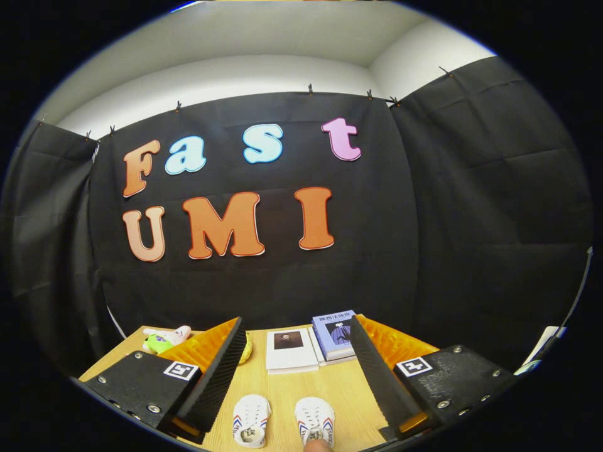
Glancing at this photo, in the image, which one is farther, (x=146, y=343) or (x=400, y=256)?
(x=400, y=256)

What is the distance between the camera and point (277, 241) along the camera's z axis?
87.8cm

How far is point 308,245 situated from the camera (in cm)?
89.3

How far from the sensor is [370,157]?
951 millimetres

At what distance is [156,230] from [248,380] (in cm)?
82.8

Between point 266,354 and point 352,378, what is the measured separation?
28.5cm

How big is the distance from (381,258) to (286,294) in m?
0.477

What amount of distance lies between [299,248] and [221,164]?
1.869ft

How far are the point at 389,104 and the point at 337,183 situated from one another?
0.813 m

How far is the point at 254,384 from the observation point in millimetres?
404

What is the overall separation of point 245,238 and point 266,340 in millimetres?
494

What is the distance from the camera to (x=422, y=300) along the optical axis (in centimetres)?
85.6

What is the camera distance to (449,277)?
0.735 meters

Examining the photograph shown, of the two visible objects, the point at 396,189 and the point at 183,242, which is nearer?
the point at 183,242

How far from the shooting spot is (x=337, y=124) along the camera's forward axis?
94.1cm

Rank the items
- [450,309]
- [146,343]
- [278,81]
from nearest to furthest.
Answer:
[146,343] → [450,309] → [278,81]

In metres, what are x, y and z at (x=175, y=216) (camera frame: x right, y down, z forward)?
(-0.576, -0.054, 0.820)

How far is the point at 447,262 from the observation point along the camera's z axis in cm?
75.5

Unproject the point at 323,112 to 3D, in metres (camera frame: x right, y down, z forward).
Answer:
(0.121, -0.694, 0.939)

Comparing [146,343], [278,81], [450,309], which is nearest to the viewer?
[146,343]

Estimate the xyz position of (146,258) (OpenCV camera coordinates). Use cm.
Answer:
(-75.8, 17.3, 79.1)

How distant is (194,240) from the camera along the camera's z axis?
0.827 metres
